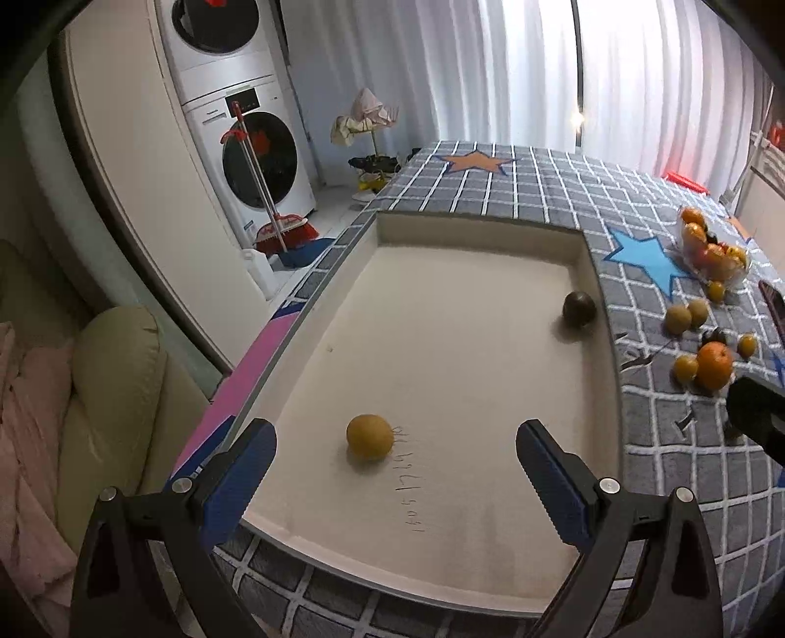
Query: If you stretched a string from the yellow fruit at 370,437 straight to the dark fruit at 579,308, how long would it be?
a. 304 millimetres b. 89 millimetres c. 48 millimetres d. 164 millimetres
Result: d
Query: Can I get the width of the yellow fruit at 370,437?
a. 26 millimetres b. 45 millimetres
Result: a
Query: Please tell me whether the dark fruit at 579,308 or the yellow fruit at 370,437 is farther from the camera.
a. the dark fruit b. the yellow fruit
Result: a
